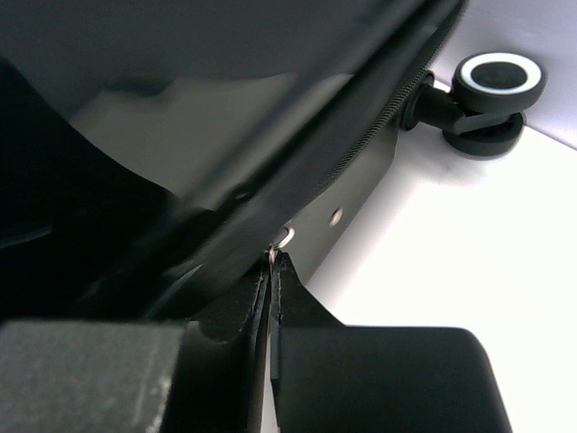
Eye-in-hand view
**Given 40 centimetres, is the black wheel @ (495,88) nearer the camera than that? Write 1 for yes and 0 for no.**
1

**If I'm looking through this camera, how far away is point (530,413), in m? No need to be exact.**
It's about 0.18 metres away.

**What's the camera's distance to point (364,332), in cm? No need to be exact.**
3 centimetres, roughly.

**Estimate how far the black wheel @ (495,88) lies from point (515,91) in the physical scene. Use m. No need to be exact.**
~0.01 metres

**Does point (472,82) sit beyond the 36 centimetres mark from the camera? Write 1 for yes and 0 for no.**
0

